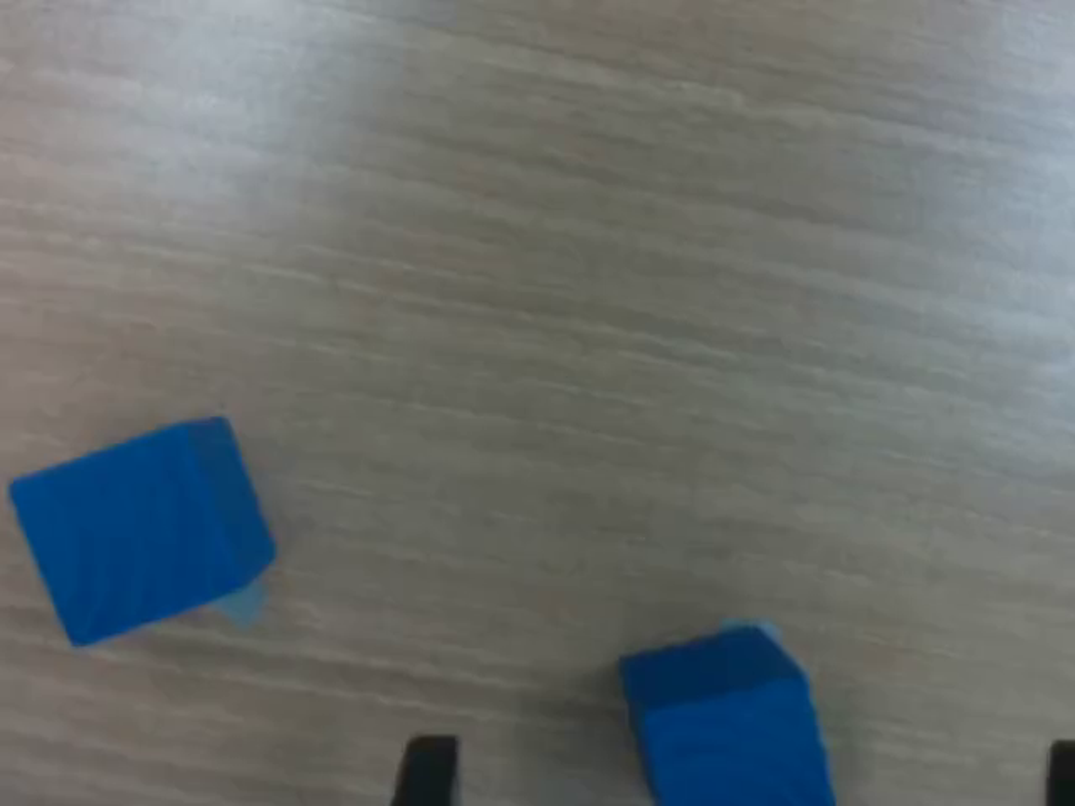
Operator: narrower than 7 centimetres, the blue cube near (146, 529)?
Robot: yes
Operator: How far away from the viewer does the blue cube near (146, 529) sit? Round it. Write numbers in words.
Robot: fourteen centimetres
